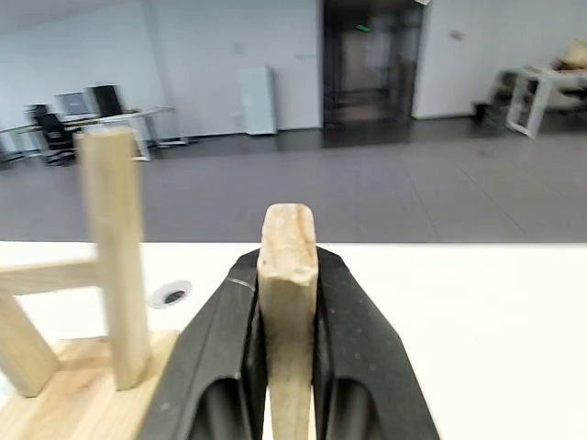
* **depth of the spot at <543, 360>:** 249 mm
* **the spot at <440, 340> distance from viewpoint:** 280 mm
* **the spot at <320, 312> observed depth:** 65 mm
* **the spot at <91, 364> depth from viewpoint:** 274 mm
